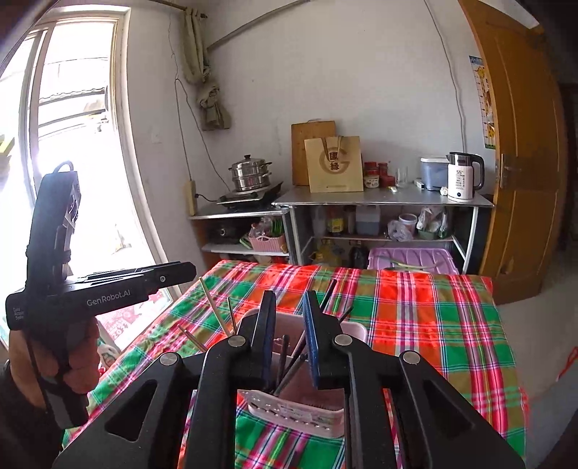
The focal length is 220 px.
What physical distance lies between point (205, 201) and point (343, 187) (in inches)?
38.60

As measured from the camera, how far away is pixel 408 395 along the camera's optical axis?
0.049m

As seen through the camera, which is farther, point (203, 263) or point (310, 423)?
point (203, 263)

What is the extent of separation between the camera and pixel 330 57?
3.581 ft

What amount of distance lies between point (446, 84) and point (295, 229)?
142.3cm

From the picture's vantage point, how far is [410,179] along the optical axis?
4.161ft

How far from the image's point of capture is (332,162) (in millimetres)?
1171

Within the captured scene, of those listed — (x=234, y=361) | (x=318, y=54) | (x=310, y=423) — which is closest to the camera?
(x=234, y=361)

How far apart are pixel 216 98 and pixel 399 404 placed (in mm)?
1871

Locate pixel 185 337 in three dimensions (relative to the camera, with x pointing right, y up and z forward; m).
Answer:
(-0.218, -0.204, 0.411)

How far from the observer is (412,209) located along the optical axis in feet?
4.320

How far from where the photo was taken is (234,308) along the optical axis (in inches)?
19.20

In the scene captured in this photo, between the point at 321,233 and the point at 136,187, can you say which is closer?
the point at 136,187

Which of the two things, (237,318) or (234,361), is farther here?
(237,318)

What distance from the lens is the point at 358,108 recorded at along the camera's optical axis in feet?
3.957

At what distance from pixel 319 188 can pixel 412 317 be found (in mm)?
1007

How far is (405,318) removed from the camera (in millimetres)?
372

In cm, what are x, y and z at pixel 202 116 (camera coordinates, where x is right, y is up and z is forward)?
(-64.9, 96.2, 141.8)

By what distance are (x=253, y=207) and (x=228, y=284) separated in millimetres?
752

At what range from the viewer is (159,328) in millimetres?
438

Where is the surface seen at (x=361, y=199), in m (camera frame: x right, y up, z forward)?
(0.377, 0.216, 1.071)

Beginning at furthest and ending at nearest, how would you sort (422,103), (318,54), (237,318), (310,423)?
(318,54) > (422,103) > (237,318) > (310,423)

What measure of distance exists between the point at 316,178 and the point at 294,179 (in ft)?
1.019
